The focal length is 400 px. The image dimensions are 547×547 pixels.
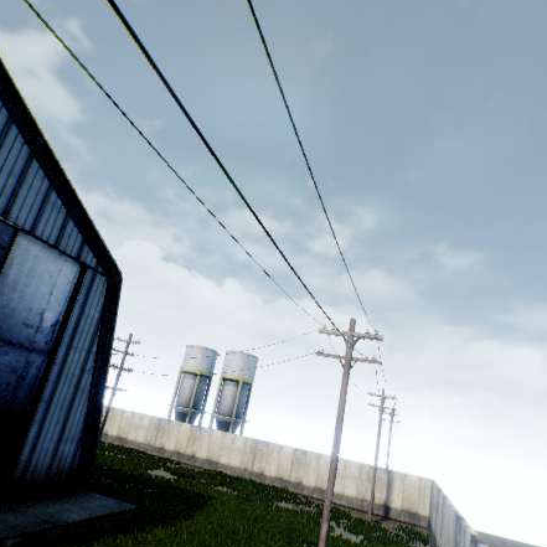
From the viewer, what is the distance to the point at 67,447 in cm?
1885

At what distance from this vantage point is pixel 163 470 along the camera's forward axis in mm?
32779

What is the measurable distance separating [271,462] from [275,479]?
154 centimetres

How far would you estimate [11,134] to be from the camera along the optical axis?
15904 millimetres

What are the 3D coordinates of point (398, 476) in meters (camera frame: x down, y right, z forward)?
(17.27, 10.54, 32.38)

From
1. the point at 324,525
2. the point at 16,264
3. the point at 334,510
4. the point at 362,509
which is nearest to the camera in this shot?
the point at 324,525

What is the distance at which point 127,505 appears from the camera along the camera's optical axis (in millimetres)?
18562

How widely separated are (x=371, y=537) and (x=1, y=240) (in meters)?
25.2

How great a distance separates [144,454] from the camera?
127 feet

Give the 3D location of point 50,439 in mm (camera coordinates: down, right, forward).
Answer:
(7753, -10302, 17929)

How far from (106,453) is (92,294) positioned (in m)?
23.3

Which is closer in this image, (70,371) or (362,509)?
(70,371)

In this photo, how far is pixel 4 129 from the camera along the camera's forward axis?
15.6 metres

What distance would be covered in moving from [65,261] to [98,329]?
4.07 metres

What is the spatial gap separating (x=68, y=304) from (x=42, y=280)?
1.67 metres

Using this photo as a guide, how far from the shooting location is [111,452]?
36.3m

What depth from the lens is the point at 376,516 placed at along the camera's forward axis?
31.5 m

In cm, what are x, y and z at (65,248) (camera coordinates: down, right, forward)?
(-104, -956, 1836)

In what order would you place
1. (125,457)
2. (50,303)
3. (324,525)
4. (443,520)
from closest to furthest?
(324,525)
(50,303)
(443,520)
(125,457)

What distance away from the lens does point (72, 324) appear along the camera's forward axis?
1890 centimetres

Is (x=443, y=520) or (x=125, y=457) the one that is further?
(x=125, y=457)

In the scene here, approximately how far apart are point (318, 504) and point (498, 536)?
670 inches

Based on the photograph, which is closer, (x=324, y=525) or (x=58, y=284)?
(x=324, y=525)
